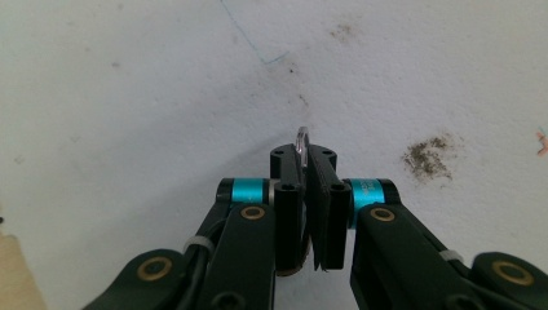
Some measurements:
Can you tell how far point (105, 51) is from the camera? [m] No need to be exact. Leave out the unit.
0.14
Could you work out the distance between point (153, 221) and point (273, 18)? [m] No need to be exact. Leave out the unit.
0.11
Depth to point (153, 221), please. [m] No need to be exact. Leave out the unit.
0.12
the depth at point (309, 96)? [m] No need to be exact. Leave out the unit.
0.13
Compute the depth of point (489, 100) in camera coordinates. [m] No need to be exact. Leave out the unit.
0.13
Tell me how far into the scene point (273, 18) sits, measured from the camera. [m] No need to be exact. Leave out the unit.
0.14
